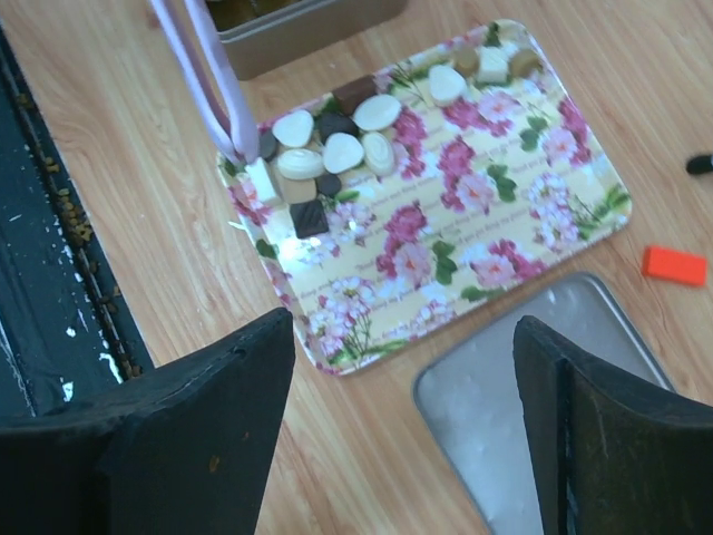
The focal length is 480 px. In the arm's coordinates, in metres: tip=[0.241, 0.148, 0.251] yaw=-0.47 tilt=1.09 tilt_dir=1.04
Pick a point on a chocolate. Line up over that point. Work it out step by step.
Chocolate: pixel (359, 89)
Spot straight below the gripper: (383, 348)
Gap right in the picture ≈ -0.023 m
Gap up in the picture ≈ 0.211 m
Picture right, in the arm's axes = (cos(yaw), sin(yaw)) = (cos(-0.47), sin(-0.47)) = (0.892, -0.453)
Picture up, in the arm's axes = (-sin(yaw), cos(yaw)) = (0.453, 0.892)
Move = gap right × picture right + gap up × picture up = -0.023 × (0.892, -0.453) + 0.211 × (0.453, 0.892) = (0.075, 0.199) m
Target = tip + move = (0.241, 0.148) + (0.075, 0.199) = (0.316, 0.347) m
Length of the move = √(0.075² + 0.199²) = 0.213 m
Lined up before moving (within 0.02 m)? 0.213 ≥ 0.02, so no
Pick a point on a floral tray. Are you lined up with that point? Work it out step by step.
Floral tray: pixel (504, 194)
Spot straight below the gripper: (383, 348)
Gap right in the picture ≈ 0.101 m
Gap up in the picture ≈ 0.130 m
Picture right, in the arm's axes = (cos(yaw), sin(yaw)) = (cos(-0.47), sin(-0.47)) = (0.892, -0.453)
Picture up, in the arm's axes = (-sin(yaw), cos(yaw)) = (0.453, 0.892)
Move = gap right × picture right + gap up × picture up = 0.101 × (0.892, -0.453) + 0.130 × (0.453, 0.892) = (0.149, 0.070) m
Target = tip + move = (0.241, 0.148) + (0.149, 0.070) = (0.390, 0.218) m
Length of the move = √(0.149² + 0.070²) = 0.165 m
Lined up (within 0.02 m)? 0.165 ≥ 0.02, so no
